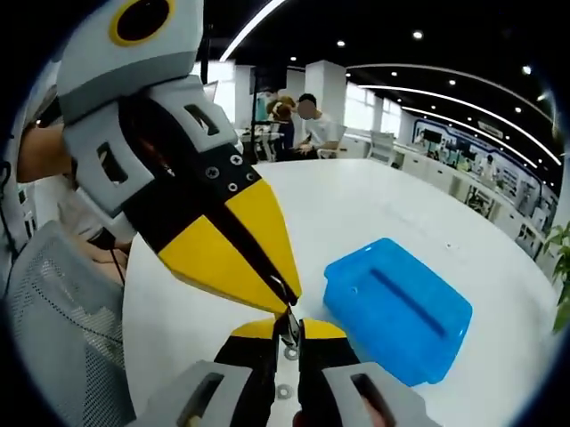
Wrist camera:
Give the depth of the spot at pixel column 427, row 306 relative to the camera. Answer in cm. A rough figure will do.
18 cm.
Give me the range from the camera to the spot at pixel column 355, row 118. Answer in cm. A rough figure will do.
435 cm.
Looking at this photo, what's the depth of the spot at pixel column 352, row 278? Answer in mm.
238 mm.
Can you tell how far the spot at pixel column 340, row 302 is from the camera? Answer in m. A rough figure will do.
0.18 m.
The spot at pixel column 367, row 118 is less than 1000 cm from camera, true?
Yes.
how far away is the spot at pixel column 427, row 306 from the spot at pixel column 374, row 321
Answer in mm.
116 mm.
